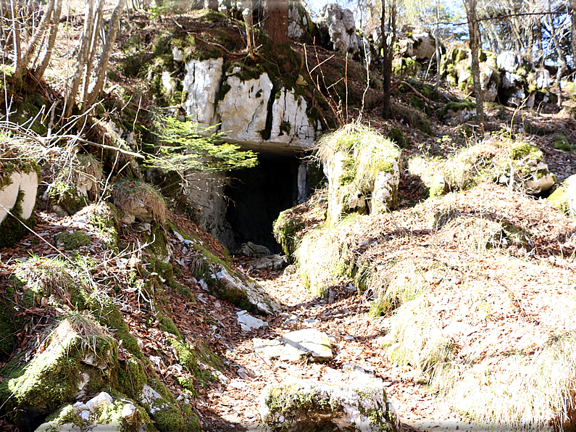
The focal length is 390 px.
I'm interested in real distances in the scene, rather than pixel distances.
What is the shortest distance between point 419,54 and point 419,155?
6858 mm

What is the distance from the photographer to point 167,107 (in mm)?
7920

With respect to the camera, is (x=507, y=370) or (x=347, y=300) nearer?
(x=507, y=370)

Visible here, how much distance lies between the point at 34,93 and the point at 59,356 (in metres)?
3.69

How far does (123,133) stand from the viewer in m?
6.12

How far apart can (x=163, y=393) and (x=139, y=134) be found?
4.58m

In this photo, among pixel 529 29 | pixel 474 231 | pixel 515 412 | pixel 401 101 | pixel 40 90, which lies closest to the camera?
pixel 515 412

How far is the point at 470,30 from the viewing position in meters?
8.97

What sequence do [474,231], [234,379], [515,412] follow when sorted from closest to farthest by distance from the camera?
[515,412]
[234,379]
[474,231]

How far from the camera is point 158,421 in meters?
2.72

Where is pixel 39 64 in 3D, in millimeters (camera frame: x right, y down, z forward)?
(-3047, -1852, 4788)

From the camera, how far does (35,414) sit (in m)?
2.28

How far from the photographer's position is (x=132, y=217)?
194 inches

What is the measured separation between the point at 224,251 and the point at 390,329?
3331 millimetres

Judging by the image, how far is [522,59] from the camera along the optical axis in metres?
13.6

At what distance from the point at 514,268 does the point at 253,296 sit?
11.3 ft

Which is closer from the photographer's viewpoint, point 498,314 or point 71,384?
point 71,384

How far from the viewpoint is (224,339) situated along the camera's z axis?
459cm

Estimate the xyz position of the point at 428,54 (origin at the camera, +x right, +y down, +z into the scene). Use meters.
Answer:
(4.84, -5.57, 13.52)

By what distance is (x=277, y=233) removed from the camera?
816 centimetres

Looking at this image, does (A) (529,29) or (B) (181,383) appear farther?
(A) (529,29)

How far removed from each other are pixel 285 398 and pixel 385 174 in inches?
195

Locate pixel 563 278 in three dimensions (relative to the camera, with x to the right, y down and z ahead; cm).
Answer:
(318, 72, 455)
